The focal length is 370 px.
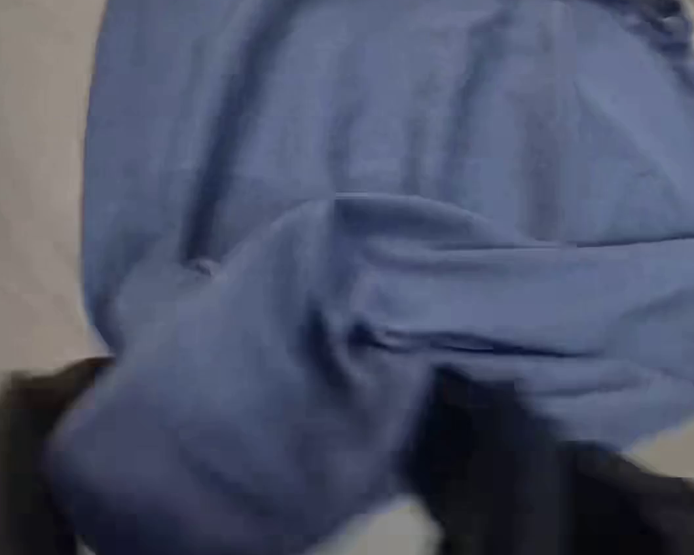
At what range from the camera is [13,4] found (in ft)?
0.303

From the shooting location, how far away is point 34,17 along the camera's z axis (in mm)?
96

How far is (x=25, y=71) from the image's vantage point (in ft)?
0.310

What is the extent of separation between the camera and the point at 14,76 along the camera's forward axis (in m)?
0.093

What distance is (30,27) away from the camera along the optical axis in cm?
9.5

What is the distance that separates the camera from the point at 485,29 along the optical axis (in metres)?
0.194

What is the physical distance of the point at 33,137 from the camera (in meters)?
0.097

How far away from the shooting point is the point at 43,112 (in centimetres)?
9.9
